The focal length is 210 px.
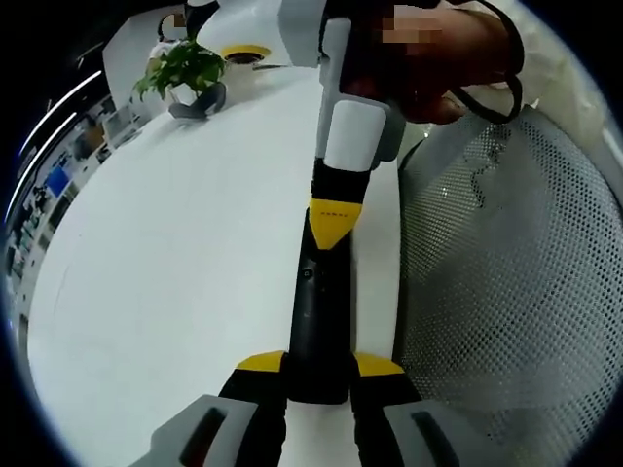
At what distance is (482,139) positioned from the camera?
4.37 inches

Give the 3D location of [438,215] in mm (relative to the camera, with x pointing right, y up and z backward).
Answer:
(102, 30, -158)

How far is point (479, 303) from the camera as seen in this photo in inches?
3.88

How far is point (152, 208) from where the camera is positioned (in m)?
0.213

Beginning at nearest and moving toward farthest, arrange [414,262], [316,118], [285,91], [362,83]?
[362,83], [414,262], [316,118], [285,91]

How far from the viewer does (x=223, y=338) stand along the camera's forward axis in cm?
13.1

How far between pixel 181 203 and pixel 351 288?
225 millimetres

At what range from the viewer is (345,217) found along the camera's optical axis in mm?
113

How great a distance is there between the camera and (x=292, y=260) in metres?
0.166

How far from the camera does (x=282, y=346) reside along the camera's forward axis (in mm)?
129

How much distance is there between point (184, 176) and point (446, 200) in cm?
33.5

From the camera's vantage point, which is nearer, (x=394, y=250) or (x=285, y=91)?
(x=394, y=250)

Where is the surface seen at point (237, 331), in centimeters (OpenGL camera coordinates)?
(-6.2, -6.0, -13.4)

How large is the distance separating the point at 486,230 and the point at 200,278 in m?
0.228

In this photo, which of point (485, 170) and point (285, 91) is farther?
point (285, 91)

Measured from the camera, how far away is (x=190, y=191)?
0.734 feet

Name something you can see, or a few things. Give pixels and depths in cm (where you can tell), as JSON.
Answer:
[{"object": "long black remote control", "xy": [318, 326], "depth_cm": 12.7}, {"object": "small potted plant", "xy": [185, 73]}, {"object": "white desk", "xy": [165, 272], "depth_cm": 16.0}]

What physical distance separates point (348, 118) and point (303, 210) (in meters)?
0.129
